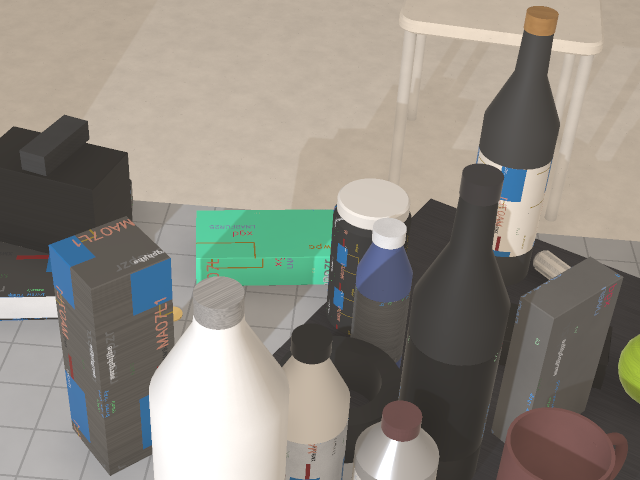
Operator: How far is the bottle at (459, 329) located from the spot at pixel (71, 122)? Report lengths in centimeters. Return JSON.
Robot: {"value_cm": 49.6}
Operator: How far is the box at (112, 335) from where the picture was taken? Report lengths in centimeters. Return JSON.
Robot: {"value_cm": 79.9}
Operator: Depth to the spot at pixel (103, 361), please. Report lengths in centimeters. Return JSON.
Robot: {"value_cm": 80.7}
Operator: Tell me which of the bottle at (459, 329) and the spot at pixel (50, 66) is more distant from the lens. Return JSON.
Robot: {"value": "spot at pixel (50, 66)"}
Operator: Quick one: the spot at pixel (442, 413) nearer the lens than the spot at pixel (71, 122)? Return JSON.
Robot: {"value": true}
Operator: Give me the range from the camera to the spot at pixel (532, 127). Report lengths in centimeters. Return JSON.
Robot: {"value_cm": 100.7}
